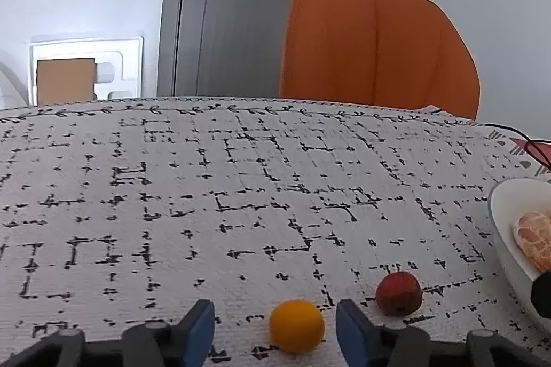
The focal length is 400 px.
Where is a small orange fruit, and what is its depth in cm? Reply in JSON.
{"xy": [297, 328], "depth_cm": 16.5}
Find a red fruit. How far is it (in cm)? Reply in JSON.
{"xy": [398, 292], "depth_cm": 19.2}
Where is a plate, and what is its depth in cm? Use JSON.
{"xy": [511, 198], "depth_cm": 27.2}
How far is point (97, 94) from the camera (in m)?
1.43
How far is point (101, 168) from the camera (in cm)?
26.7
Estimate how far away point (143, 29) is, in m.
1.38
